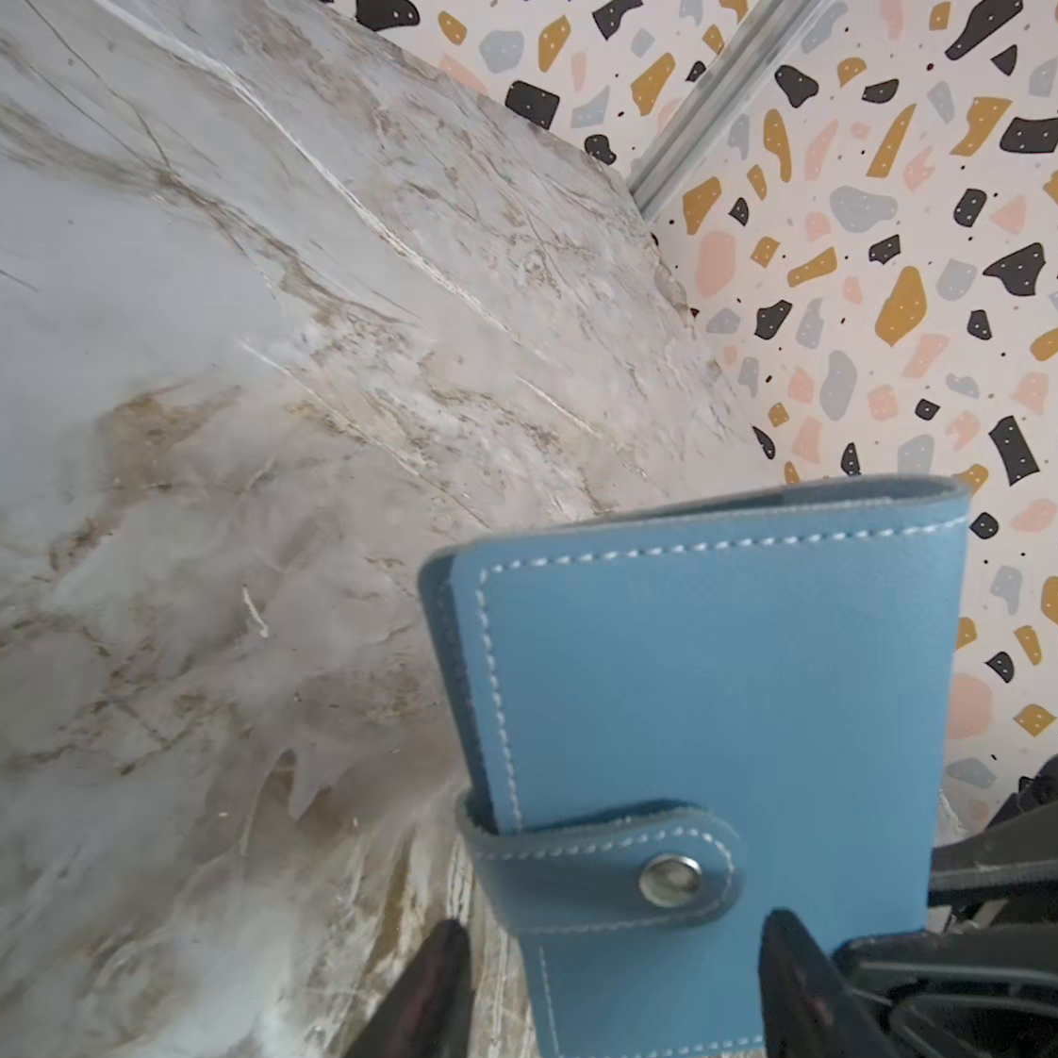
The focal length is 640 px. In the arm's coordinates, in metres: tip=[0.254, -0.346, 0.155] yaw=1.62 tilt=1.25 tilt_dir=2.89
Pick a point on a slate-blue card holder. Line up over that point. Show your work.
Slate-blue card holder: pixel (698, 666)
Going straight down, the gripper lands at: (511, 989)
Gap right in the image ~ -0.008 m (as if seen from straight overhead; perspective puts the point's pixel right of the landing spot)
Gap up in the image ~ 0.031 m
Image right, in the arm's axes = (cos(yaw), sin(yaw)) = (cos(1.62), sin(1.62)) = (-0.049, 0.999)
Image up, in the arm's axes = (-sin(yaw), cos(yaw)) = (-0.999, -0.049)
Move = gap right * image right + gap up * image up = -0.008 * (-0.049, 0.999) + 0.031 * (-0.999, -0.049) = (-0.031, -0.010) m
New position = tip + move = (0.254, -0.346) + (-0.031, -0.010) = (0.223, -0.356) m
Distance to move = sqrt((-0.031)**2 + (-0.010)**2) = 0.033 m
Lined up to begin with (within 0.02 m)? 0.033 >= 0.02, so no
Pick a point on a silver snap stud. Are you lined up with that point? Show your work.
Silver snap stud: pixel (672, 874)
Going straight down, the gripper lands at: (511, 989)
Gap right in the image ~ 0.007 m
Gap up in the image ~ 0.012 m
Image right, in the arm's axes = (cos(yaw), sin(yaw)) = (cos(1.62), sin(1.62)) = (-0.049, 0.999)
Image up, in the arm's axes = (-sin(yaw), cos(yaw)) = (-0.999, -0.049)
Move = gap right * image right + gap up * image up = 0.007 * (-0.049, 0.999) + 0.012 * (-0.999, -0.049) = (-0.012, 0.006) m
New position = tip + move = (0.254, -0.346) + (-0.012, 0.006) = (0.242, -0.340) m
Distance to move = sqrt((-0.012)**2 + 0.006**2) = 0.013 m
Lined up (within 0.02 m)? 0.013 < 0.02, so yes
